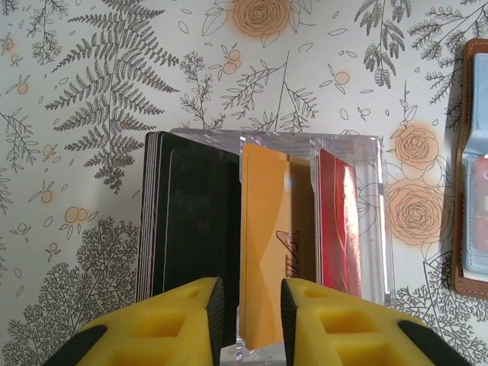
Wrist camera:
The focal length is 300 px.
Q1. Tell me the gap between the fingertips and the red card near [340, 222].
A. 0.018m B. 0.047m C. 0.029m D. 0.074m
A1. D. 0.074m

Q2. For the orange card near [267, 243], what's the left/right correction for the gripper (metres)?
A2. right by 0.008m

Q3. Compute the distance along the gripper's forward axis from the finger tips to the orange card near [267, 243].
A. 0.176m B. 0.020m C. 0.042m D. 0.086m
A3. C. 0.042m

